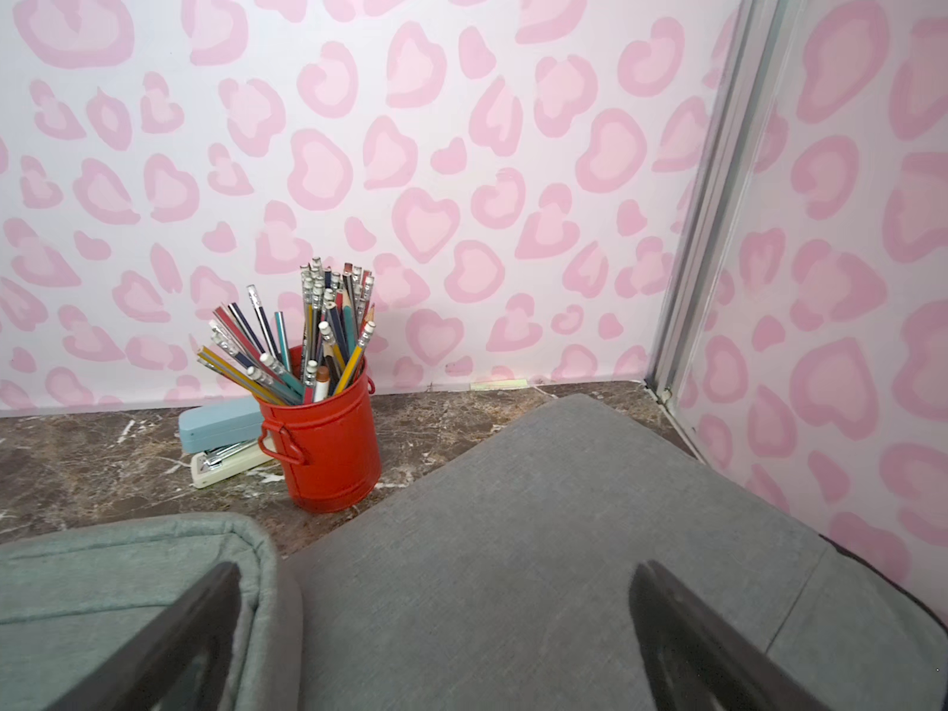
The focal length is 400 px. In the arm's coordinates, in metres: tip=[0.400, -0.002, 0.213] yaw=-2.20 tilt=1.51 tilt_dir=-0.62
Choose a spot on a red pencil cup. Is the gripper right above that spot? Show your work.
Red pencil cup: pixel (326, 442)
Where the gripper would land: below the image
Error right in the image ≈ -0.101 m
Error up in the image ≈ 0.195 m
Image right, in the arm's axes = (cos(yaw), sin(yaw)) = (cos(-2.20), sin(-2.20)) = (-0.589, -0.808)
Image up, in the arm's axes = (-sin(yaw), cos(yaw)) = (0.808, -0.589)
Move = error right · image right + error up · image up = -0.101 · (-0.589, -0.808) + 0.195 · (0.808, -0.589) = (0.217, -0.033) m
Goal = tip + move = (0.400, -0.002) + (0.217, -0.033) = (0.617, -0.035) m
Length of the move = √(0.217² + (-0.033)²) = 0.219 m
Lined up (within 0.02 m)? 0.219 ≥ 0.02, so no
